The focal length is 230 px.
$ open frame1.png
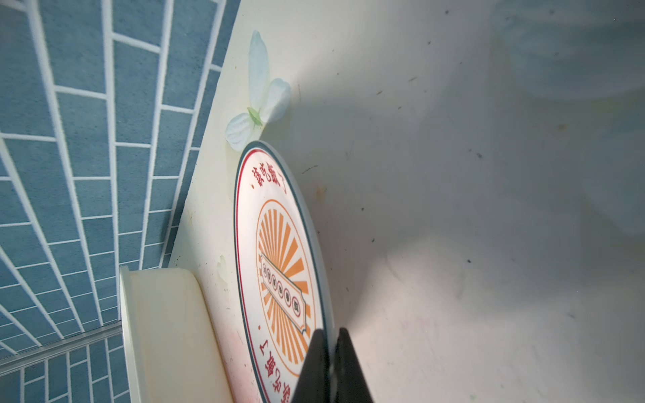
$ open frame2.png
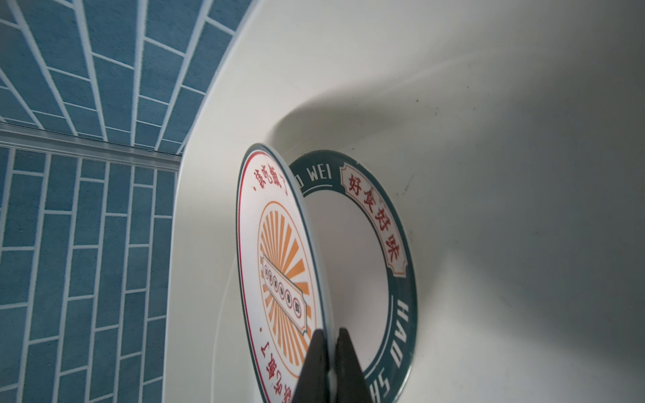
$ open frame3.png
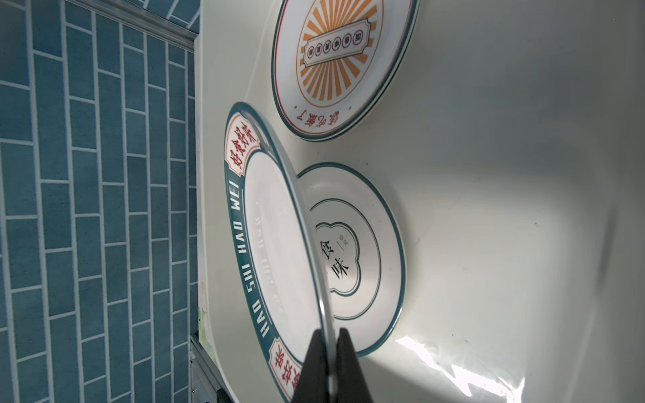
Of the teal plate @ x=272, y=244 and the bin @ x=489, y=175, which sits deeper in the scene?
The teal plate, by depth.
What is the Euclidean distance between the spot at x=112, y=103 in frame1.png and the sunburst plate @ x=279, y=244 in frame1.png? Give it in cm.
They're about 25.0cm apart.
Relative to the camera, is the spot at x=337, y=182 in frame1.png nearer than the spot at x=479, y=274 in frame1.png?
No.
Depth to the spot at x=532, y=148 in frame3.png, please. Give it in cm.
It's 13.1cm away.
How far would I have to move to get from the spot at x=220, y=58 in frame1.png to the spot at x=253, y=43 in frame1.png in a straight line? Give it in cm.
They're about 8.6cm apart.
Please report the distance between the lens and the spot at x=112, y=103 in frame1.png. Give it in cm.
About 24.2cm from the camera.
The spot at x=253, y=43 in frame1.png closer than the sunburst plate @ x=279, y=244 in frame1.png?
No.
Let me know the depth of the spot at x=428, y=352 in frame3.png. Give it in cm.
I'd estimate 17.5cm.
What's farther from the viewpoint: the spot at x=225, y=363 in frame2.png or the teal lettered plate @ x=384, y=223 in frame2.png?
It would be the spot at x=225, y=363 in frame2.png.
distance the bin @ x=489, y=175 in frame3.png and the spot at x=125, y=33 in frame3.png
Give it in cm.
My estimate is 73.1cm.
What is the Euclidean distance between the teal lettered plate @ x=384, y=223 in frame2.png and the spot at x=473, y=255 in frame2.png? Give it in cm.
It's about 4.4cm.
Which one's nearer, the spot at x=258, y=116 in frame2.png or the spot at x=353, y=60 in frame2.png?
Looks like the spot at x=353, y=60 in frame2.png.
